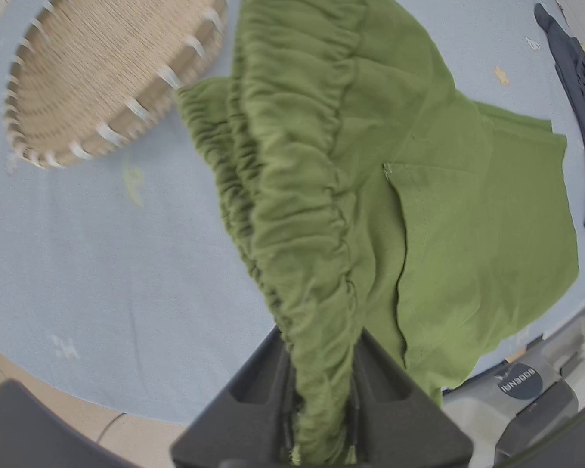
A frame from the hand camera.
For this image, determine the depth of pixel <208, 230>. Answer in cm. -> 19 cm
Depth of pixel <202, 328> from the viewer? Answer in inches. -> 8 in
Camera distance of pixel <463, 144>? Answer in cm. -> 17 cm
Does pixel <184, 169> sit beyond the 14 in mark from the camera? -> no
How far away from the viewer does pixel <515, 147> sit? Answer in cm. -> 19 cm
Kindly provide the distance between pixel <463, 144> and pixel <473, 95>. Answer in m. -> 0.11 m
